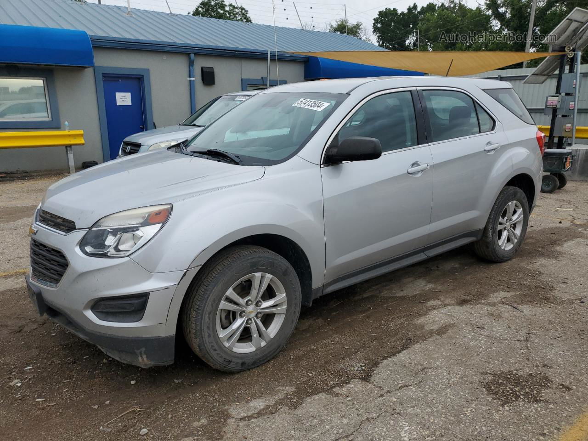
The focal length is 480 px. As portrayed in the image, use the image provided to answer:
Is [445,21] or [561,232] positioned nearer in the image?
[561,232]

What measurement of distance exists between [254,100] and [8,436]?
3.05 meters

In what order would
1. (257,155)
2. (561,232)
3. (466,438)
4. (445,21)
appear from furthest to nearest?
1. (445,21)
2. (561,232)
3. (257,155)
4. (466,438)

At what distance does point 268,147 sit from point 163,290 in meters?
1.37

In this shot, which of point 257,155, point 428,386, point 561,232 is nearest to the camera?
point 428,386

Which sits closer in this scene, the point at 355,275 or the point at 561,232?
the point at 355,275

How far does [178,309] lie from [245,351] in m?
0.58

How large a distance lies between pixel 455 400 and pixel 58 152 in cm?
1171

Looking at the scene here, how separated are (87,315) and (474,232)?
11.3ft

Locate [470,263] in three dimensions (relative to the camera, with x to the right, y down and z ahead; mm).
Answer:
(1857, 456, 5059)

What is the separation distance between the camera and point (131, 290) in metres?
2.56

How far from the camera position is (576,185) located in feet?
32.9

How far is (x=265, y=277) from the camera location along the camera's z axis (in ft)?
9.76

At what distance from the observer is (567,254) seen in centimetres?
537

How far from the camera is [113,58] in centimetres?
1222

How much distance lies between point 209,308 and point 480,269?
319 centimetres

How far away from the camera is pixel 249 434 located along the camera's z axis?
8.21 feet

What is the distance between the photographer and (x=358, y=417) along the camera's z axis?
2609 millimetres

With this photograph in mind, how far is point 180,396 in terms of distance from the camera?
2.86 meters

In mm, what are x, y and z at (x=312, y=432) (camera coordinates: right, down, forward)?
(97, 1102, 2500)

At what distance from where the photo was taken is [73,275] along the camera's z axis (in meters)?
2.63

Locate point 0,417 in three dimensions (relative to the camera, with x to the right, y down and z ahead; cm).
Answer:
(-163, 110, 267)
